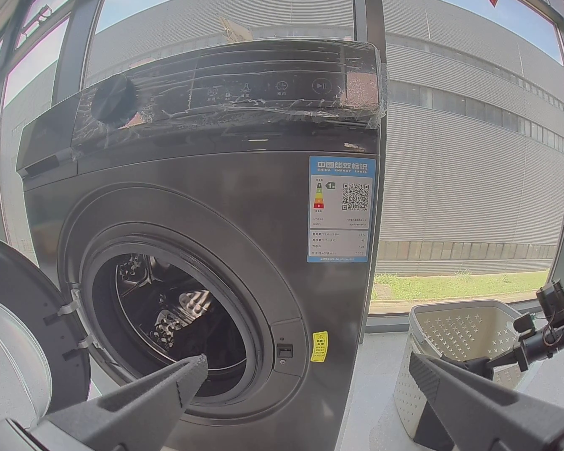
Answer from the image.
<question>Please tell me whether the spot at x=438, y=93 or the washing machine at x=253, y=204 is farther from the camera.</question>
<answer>The spot at x=438, y=93.</answer>
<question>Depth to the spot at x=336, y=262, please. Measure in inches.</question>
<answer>9 in.</answer>
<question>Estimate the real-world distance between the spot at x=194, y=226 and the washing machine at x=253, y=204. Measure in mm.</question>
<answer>77 mm.</answer>
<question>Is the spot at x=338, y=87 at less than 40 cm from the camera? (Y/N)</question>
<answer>Y.</answer>
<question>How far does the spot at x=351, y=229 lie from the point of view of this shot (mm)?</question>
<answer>220 mm.</answer>
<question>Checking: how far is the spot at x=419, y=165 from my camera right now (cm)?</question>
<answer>78 cm.</answer>
